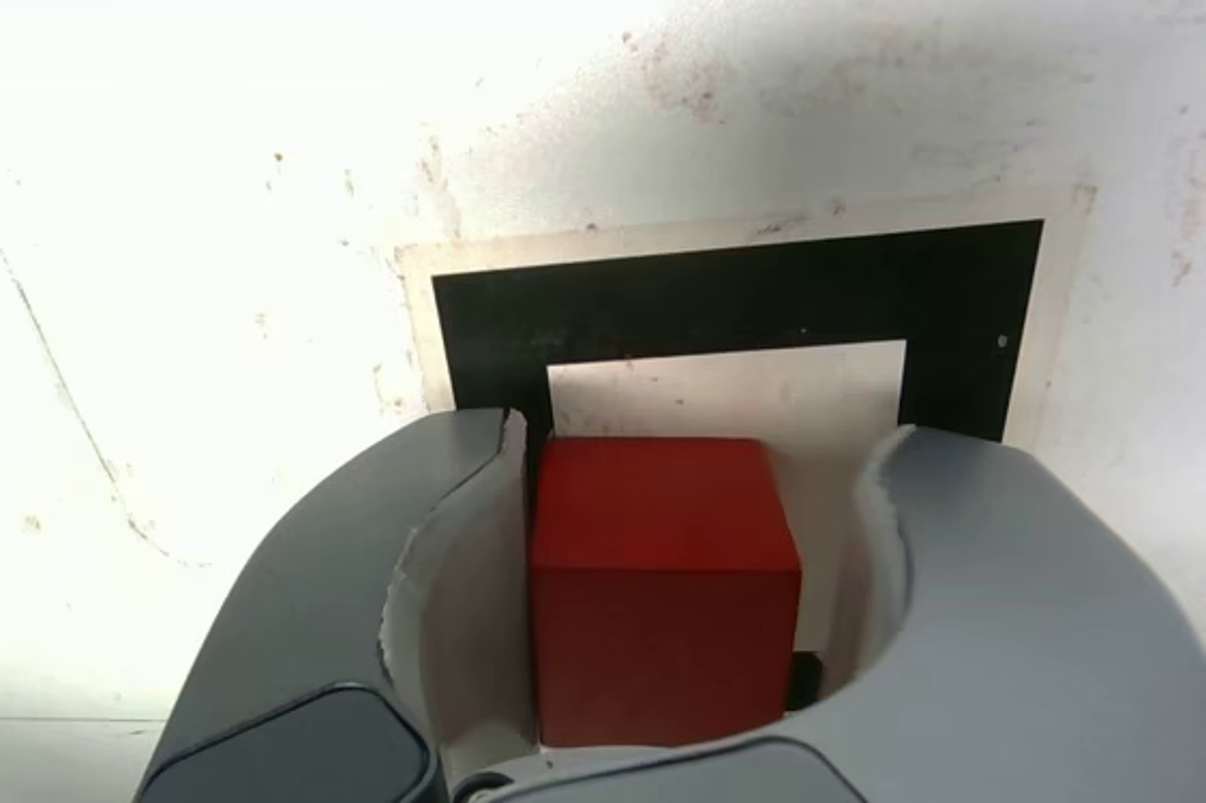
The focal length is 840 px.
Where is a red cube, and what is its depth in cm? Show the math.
Pixel: (660, 581)
Endpoints: (532, 592), (800, 592)
Apparent span = 800 - 532 = 268 px
Real span ≈ 3.9 cm
Depth = focal length * real span / apparent span = 840 * 3.9 / 268 = 12.2 cm
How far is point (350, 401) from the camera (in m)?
0.160
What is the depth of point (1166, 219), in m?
0.125
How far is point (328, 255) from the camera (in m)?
0.145
